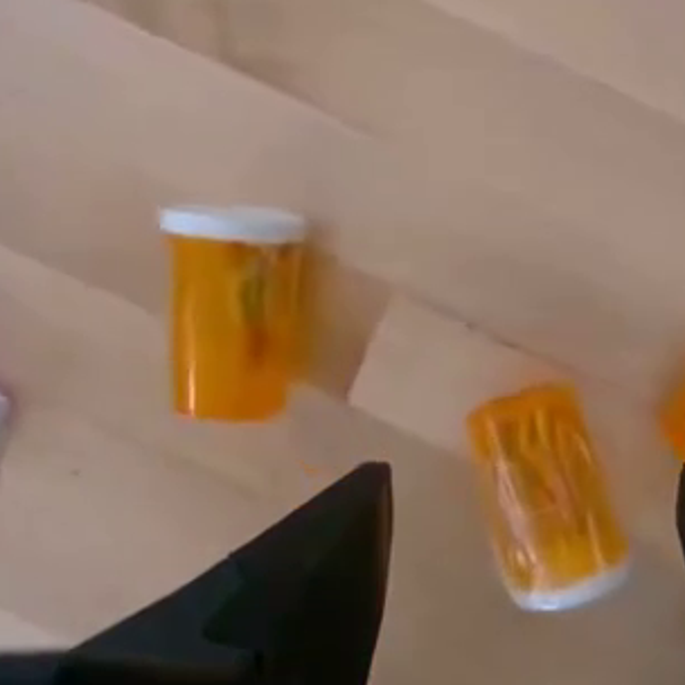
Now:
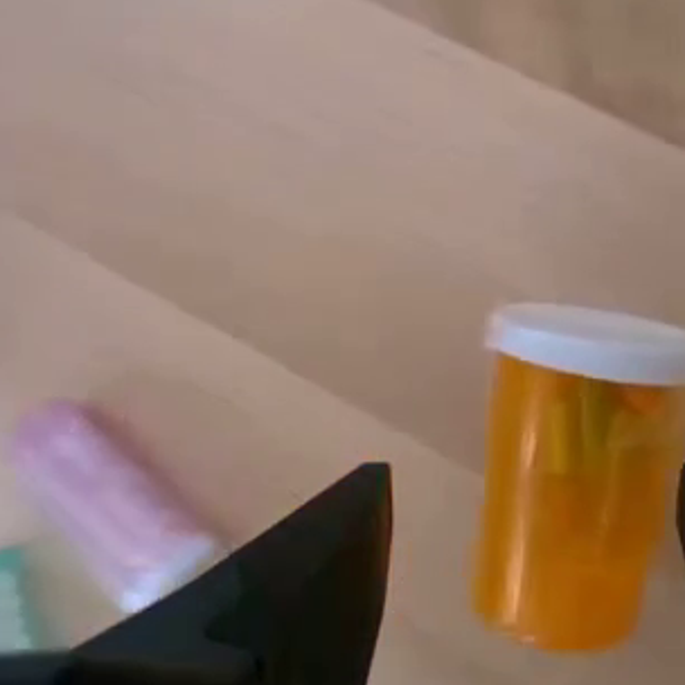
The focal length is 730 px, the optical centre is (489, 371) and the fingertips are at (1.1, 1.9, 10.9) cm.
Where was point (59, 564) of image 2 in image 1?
out of view
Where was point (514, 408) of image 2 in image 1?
[181, 269]
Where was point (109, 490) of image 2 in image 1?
out of view
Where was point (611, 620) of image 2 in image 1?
[260, 403]
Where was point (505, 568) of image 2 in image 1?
[187, 376]
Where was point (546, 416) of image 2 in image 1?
[200, 272]
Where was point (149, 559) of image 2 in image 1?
out of view
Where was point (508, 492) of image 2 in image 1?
[183, 323]
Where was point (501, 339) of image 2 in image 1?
[165, 222]
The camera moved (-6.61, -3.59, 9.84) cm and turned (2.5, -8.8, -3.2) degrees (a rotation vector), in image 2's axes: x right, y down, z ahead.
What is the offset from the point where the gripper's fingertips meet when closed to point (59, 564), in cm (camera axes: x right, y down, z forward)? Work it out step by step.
Same point in image 1: out of view, so can't triangulate
Depth by eye: about 22.6 cm
Right of the camera: about -13.5 cm
Down from the camera: about 6.0 cm
From the fingertips = (right, down, depth) - fingertips = (-13.5, 6.0, 22.6) - (1.1, 1.9, 10.9) = (-14.6, 4.1, 11.7) cm
Between the fingers? no
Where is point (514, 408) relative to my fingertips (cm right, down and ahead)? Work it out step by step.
Same point in image 1: (181, 269)
Lens distortion: small
Corrected for the turn = (181, 269) rotated by (-2.5, 8.8, 3.2) degrees = (312, 293)
Parallax in x = 312 - 514 = -202 px
Pixels from centre = 312 - 489 = -177 px
Depth = (focal length * move right - pixels from centre * move ahead) / parallax = (730 * (-6.61) - (-177) * 9.84) / (-202) = (-4825.3 - (-1741.68)) / (-202) = -3083.62 / (-202) = 15.3 cm
Right of the camera = (x - centre x) * depth / focal length = (514 - 489) * 15.3 / 730 = 0.5 cm
Down from the camera = (y - centre y) * depth / focal length = (408 - 371) * 15.3 / 730 = 0.8 cm
From the fingertips = (right, down, depth) - fingertips = (0.5, 0.8, 15.3) - (1.1, 1.9, 10.9) = (-0.6, -1.1, 4.4) cm
Between the fingers? no
